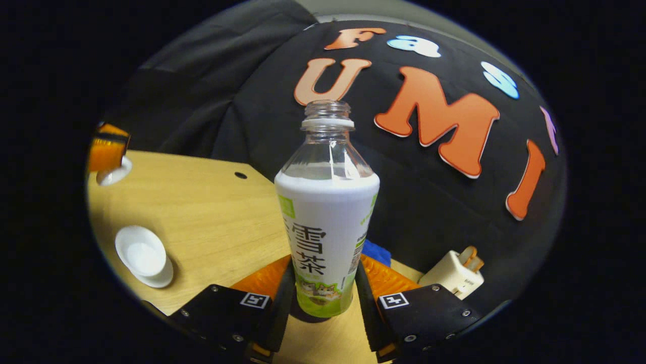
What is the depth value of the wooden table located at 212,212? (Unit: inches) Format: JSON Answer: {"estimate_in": 10.7}
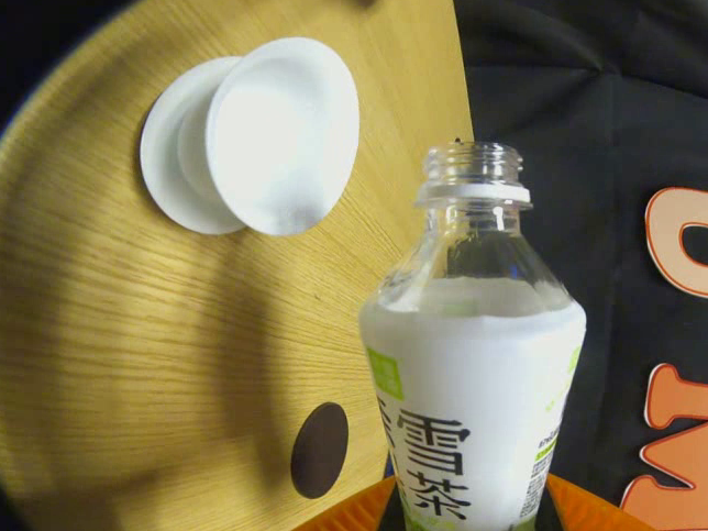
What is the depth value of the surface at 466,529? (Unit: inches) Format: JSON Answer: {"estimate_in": 2.8}
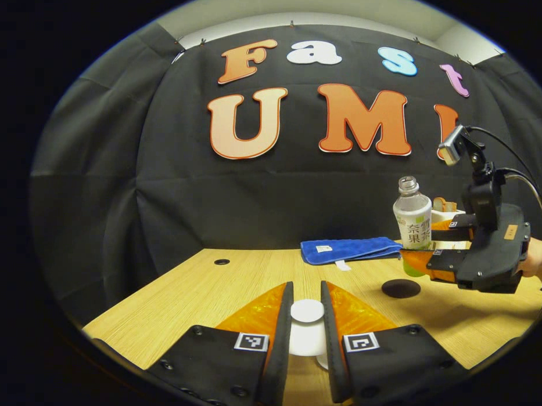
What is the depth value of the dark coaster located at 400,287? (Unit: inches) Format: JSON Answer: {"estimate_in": 12.0}
